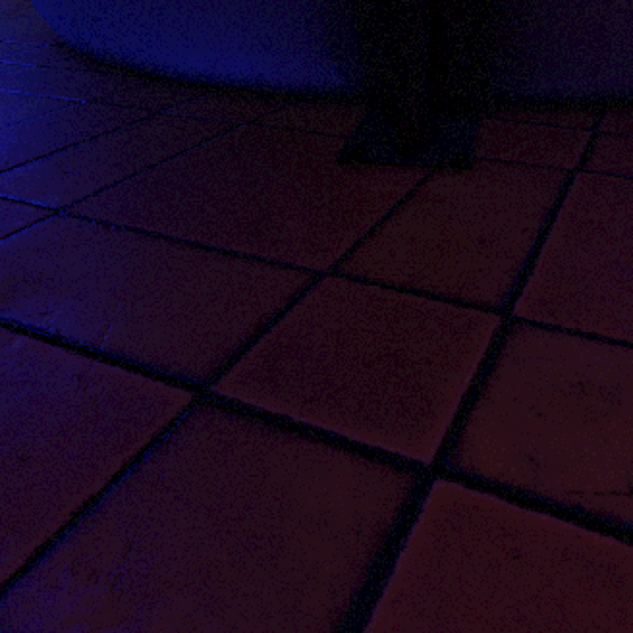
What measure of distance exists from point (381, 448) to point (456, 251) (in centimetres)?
66

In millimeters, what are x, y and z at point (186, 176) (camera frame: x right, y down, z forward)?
(-415, -474, 2053)

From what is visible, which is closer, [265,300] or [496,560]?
[496,560]

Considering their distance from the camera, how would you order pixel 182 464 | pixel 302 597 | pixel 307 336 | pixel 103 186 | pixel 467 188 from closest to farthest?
1. pixel 302 597
2. pixel 182 464
3. pixel 307 336
4. pixel 467 188
5. pixel 103 186

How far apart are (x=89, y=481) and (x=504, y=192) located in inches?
52.2

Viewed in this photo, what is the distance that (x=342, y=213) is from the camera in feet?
5.74

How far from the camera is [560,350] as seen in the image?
118 centimetres

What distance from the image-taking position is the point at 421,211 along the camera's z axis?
67.8 inches

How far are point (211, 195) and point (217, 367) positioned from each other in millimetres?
824

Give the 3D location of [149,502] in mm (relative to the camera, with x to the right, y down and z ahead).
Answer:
(-233, 258, 1009)

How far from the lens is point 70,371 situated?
4.19 feet

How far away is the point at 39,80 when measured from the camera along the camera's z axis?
3.29 m

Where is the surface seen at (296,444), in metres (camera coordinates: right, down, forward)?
(-0.02, 0.20, 1.07)

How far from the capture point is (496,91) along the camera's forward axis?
8.15 ft

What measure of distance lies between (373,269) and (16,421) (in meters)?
0.77

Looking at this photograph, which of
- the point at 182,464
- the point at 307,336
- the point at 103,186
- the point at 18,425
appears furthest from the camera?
the point at 103,186

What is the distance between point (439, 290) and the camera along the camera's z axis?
1.39 metres

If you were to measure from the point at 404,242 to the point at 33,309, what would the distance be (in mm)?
862

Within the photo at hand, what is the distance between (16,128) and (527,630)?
2.59m

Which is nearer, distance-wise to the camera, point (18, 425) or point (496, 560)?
point (496, 560)

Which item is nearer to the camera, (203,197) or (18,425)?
(18,425)

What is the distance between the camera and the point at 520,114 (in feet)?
7.87

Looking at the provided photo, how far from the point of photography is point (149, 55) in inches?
122
